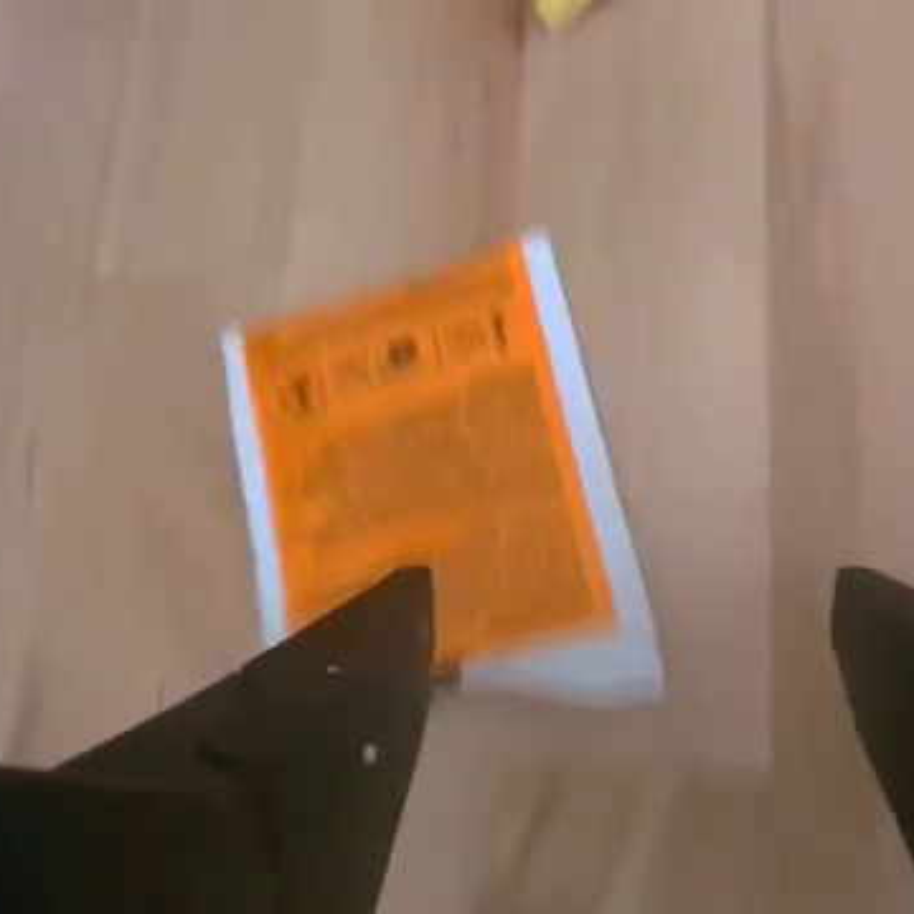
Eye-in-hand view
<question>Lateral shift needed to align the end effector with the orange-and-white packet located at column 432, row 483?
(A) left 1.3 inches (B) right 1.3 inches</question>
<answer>(A)</answer>
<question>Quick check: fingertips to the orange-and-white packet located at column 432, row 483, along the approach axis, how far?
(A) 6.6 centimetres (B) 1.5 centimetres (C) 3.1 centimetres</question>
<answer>(C)</answer>
